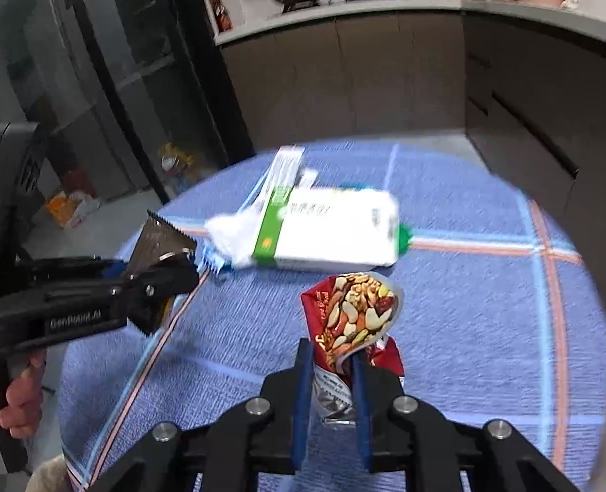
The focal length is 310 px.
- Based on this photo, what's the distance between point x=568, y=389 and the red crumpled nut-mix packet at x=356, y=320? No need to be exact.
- Close to 17 cm.
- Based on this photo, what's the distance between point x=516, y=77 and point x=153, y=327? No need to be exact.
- Close to 117 cm.
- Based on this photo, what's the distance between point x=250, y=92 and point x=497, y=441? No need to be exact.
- Close to 178 cm.
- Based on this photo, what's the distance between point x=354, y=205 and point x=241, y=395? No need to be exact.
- Close to 18 cm.
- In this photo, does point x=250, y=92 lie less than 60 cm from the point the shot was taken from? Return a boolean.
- False
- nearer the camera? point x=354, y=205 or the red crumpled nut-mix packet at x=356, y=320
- The nearer one is the red crumpled nut-mix packet at x=356, y=320.
